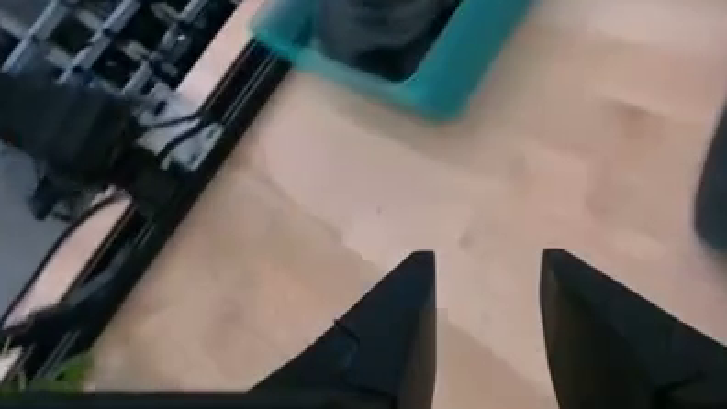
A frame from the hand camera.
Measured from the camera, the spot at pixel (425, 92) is 17.3 inches away.
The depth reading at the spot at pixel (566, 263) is 3.7 inches.
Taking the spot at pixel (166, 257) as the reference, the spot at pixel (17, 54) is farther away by 50.2 inches.
